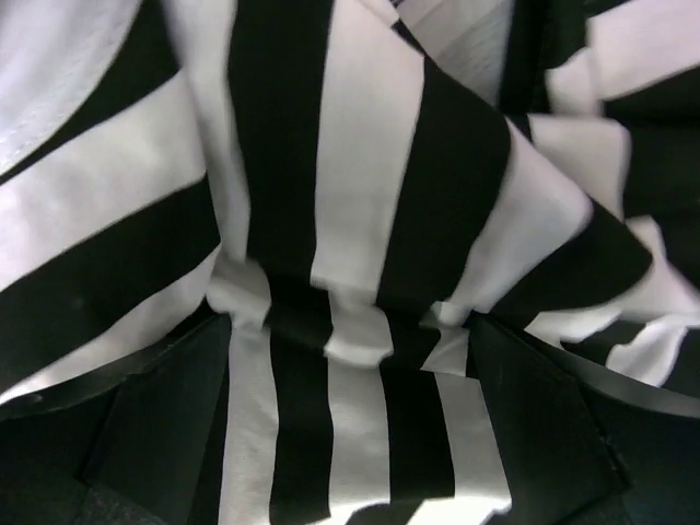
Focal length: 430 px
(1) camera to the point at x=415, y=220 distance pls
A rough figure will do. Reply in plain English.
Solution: Estimated at 4 inches.
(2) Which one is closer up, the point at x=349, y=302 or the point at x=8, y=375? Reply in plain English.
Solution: I'd say the point at x=8, y=375.
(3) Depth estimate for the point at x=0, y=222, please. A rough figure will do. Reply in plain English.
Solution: 3 inches or so.
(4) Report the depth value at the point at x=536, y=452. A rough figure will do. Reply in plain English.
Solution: It's about 4 inches away.
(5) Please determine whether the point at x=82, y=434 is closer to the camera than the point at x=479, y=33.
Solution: Yes
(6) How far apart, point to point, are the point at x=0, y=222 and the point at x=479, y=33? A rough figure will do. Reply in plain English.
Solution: That's roughly 4 inches.
